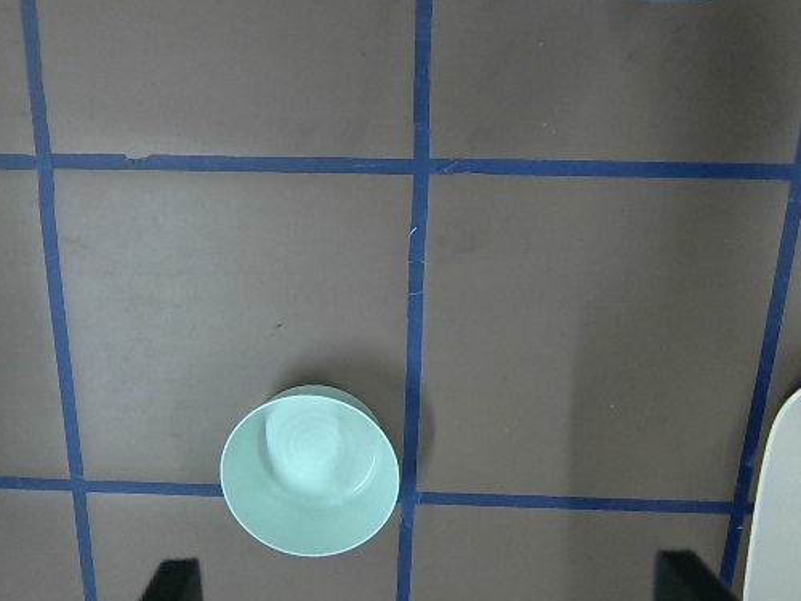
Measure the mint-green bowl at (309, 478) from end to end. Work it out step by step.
Real span ≈ 11.4 cm
Edges: (264, 403), (355, 545)
Span in the image = √((355 - 264)² + (545 - 403)²) = 169 px
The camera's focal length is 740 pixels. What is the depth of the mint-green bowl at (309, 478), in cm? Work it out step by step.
Depth = focal length × real span / span in the image = 740 × 11.4 / 169 = 49.9 cm
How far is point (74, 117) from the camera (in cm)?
47.2
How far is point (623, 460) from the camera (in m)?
0.523
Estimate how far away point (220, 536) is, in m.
0.557
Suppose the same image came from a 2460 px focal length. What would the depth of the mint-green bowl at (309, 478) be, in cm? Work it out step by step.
Depth = focal length × real span / span in the image = 2460 × 11.4 / 169 = 165.9 cm
